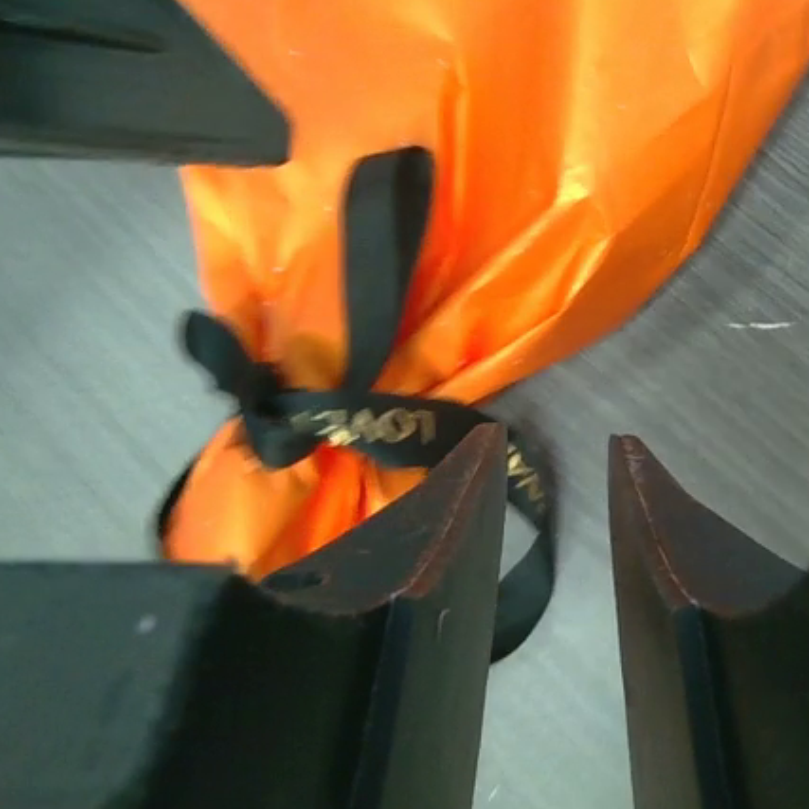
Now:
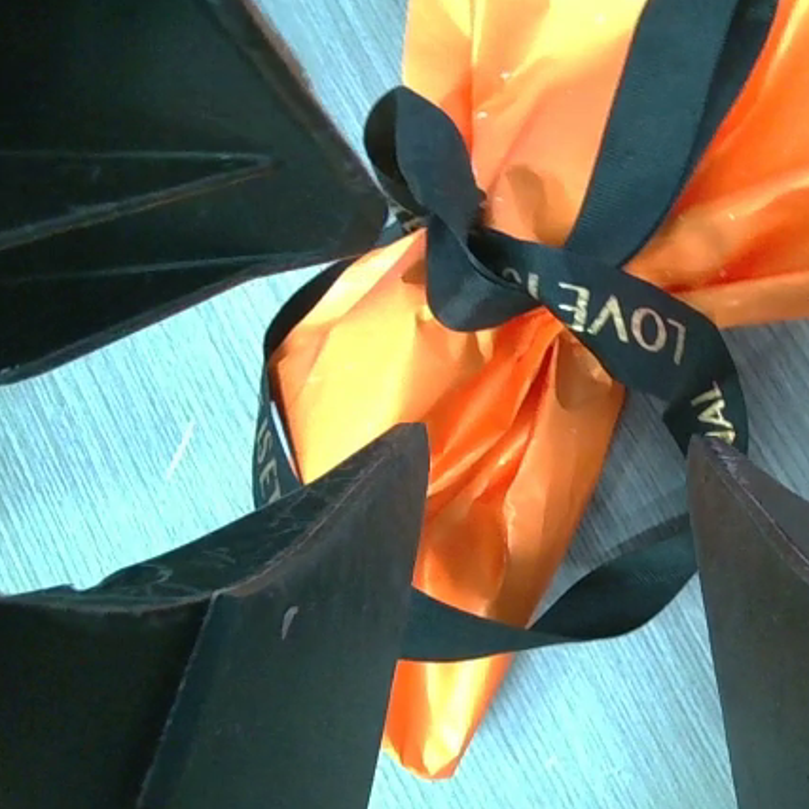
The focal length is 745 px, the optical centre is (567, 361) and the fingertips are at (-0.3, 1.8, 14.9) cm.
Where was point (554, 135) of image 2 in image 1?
[319, 303]
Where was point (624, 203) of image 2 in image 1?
[367, 339]
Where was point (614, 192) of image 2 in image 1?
[359, 333]
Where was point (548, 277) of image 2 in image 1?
[311, 413]
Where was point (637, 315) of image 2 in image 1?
[387, 417]
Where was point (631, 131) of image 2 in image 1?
[357, 287]
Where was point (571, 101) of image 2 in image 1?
[325, 273]
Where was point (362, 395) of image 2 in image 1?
[219, 541]
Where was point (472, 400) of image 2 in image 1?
[319, 514]
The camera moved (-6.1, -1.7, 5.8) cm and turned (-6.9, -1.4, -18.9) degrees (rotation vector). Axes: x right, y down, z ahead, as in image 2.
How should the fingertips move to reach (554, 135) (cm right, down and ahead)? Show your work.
Same point in image 1: (319, 303)
Lens distortion: small
Corrected for the turn = (319, 303) rotated by (6.9, 1.4, 18.9) degrees = (381, 138)
Disparity in x = 381 − 554 = -173 px
Pixels from centre = 381 − 567 = -186 px
Depth = (focal length × move right − pixels from centre × move ahead) ÷ disparity = (745 × (-6.1) − (-186) × 5.8) ÷ (-173) = (-4544.5 − (-1078.8)) ÷ (-173) = -3465.7 ÷ (-173) = 20.0 cm
Right of the camera = (x − centre x) × depth ÷ focal length = (554 − 567) × 20.0 ÷ 745 = -0.3 cm
Down from the camera = (y − centre y) × depth ÷ focal length = (135 − 361) × 20.0 ÷ 745 = -6.1 cm
From the fingertips = (right, down, depth) − fingertips = (-0.3, -6.1, 20.0) − (-0.3, 1.8, 14.9) = (0.0, -7.9, 5.1) cm
Between the fingers? no
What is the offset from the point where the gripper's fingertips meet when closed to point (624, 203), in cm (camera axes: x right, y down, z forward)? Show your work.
Same point in image 1: (367, 339)
Lens distortion: small
Corrected for the turn = (367, 339) rotated by (6.9, 1.4, 18.9) degrees = (416, 189)
Disparity in x = 416 − 624 = -208 px
Pixels from centre = 416 − 567 = -151 px
Depth = (focal length × move right − pixels from centre × move ahead) ÷ disparity = (745 × (-6.1) − (-151) × 5.8) ÷ (-208) = (-4544.5 − (-875.8)) ÷ (-208) = -3668.7 ÷ (-208) = 17.6 cm
Right of the camera = (x − centre x) × depth ÷ focal length = (624 − 567) × 17.6 ÷ 745 = 1.3 cm
Down from the camera = (y − centre y) × depth ÷ focal length = (203 − 361) × 17.6 ÷ 745 = -3.7 cm
From the fingertips = (right, down, depth) − fingertips = (1.3, -3.7, 17.6) − (-0.3, 1.8, 14.9) = (1.6, -5.5, 2.7) cm
Between the fingers? no
